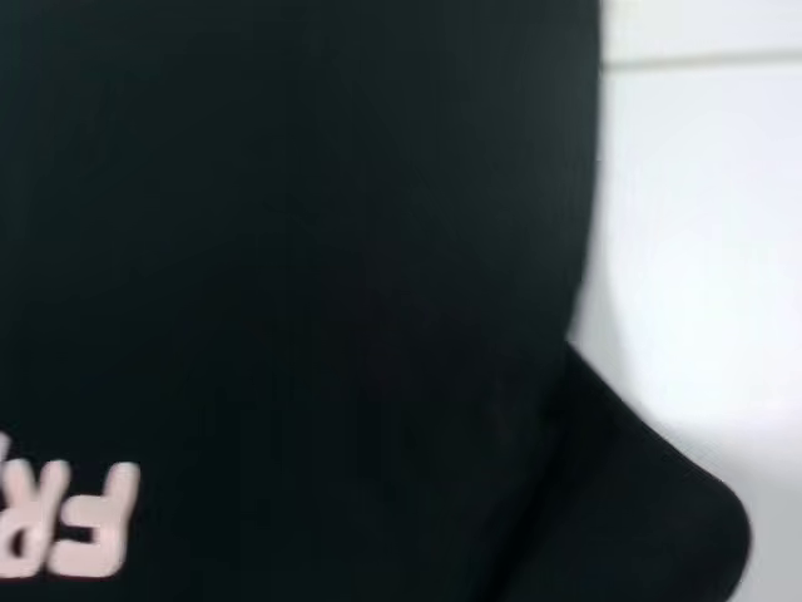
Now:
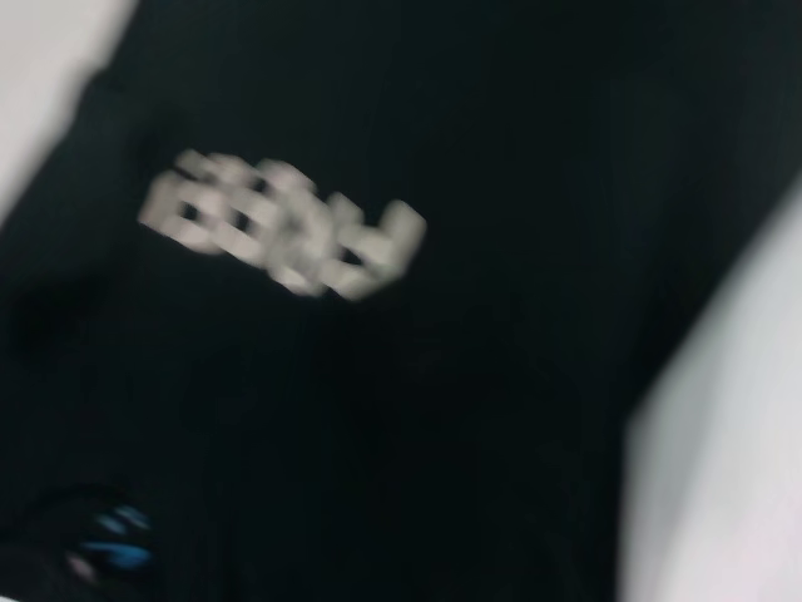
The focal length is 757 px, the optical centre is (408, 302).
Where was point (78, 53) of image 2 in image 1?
out of view
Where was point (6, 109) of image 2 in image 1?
out of view
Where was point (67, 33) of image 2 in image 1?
out of view
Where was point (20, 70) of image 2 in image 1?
out of view
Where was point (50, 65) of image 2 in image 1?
out of view
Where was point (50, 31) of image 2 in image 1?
out of view
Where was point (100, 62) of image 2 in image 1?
out of view
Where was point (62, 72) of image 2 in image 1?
out of view
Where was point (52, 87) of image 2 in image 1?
out of view
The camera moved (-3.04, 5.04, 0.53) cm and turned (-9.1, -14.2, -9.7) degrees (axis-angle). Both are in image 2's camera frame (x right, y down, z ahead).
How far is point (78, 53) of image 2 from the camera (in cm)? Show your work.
Same point in image 1: out of view, so can't triangulate
Estimated depth ≈ 51.3 cm
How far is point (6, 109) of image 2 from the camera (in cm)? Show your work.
Same point in image 1: out of view, so can't triangulate
Estimated depth ≈ 52.9 cm
